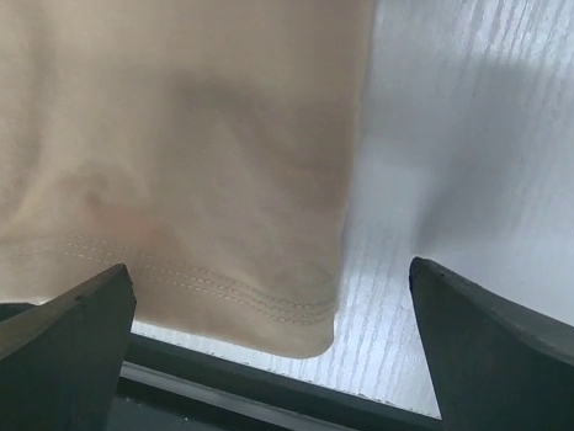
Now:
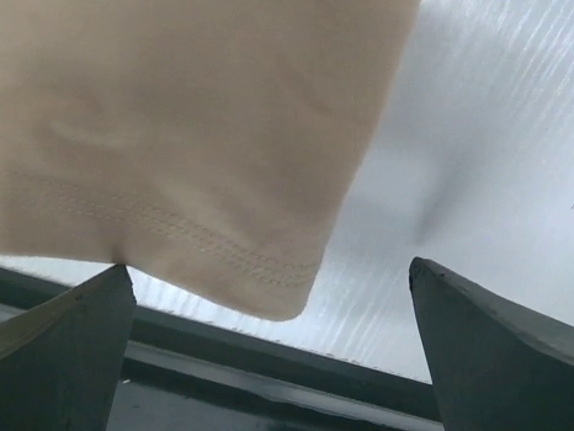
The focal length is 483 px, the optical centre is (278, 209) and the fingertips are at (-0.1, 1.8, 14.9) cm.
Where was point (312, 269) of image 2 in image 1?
[323, 307]
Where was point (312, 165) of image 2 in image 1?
[306, 212]
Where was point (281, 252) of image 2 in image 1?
[290, 293]
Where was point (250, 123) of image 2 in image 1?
[249, 182]
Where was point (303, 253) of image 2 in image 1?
[310, 292]
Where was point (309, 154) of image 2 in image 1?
[302, 203]
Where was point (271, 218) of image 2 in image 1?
[276, 262]
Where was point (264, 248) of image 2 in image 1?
[275, 290]
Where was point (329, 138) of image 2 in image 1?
[317, 187]
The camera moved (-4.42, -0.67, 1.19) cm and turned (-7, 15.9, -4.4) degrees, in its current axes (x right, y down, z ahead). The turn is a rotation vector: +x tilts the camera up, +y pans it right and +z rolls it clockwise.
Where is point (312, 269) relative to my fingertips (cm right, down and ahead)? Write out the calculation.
In image 1: (323, 307)
Lens distortion: small
Without the rotation = (323, 307) rotated by (7, -15.9, 4.4) degrees = (183, 245)
Shift in x = 183 - 312 = -129 px
Pixels from centre = 183 - 278 = -95 px
Depth = (focal length · move right - pixels from centre · move ahead) / shift = (483 · (-4.42) - (-95) · 1.19) / (-129) = (-2134.86 - (-113.05)) / (-129) = -2021.81 / (-129) = 15.7 cm
Right of the camera = (x - centre x) · depth / focal length = (312 - 278) · 15.7 / 483 = 1.1 cm
Down from the camera = (y - centre y) · depth / focal length = (269 - 209) · 15.7 / 483 = 2.0 cm
From the fingertips = (right, down, depth) - fingertips = (1.1, 2.0, 15.7) - (-0.1, 1.8, 14.9) = (1.2, 0.2, 0.8) cm
Would closing now pinch that exact spot? yes
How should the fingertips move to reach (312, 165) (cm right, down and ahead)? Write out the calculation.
In image 1: (306, 212)
Lens distortion: small
Without the rotation = (306, 212) rotated by (7, -15.9, 4.4) degrees = (172, 149)
Shift in x = 172 - 312 = -140 px
Pixels from centre = 172 - 278 = -106 px
Depth = (focal length · move right - pixels from centre · move ahead) / shift = (483 · (-4.42) - (-106) · 1.19) / (-140) = (-2134.86 - (-126.14)) / (-140) = -2008.72 / (-140) = 14.3 cm
Right of the camera = (x - centre x) · depth / focal length = (312 - 278) · 14.3 / 483 = 1.0 cm
Down from the camera = (y - centre y) · depth / focal length = (165 - 209) · 14.3 / 483 = -1.3 cm
From the fingertips = (right, down, depth) - fingertips = (1.0, -1.3, 14.3) - (-0.1, 1.8, 14.9) = (1.1, -3.1, -0.6) cm
Would closing now pinch that exact spot? no
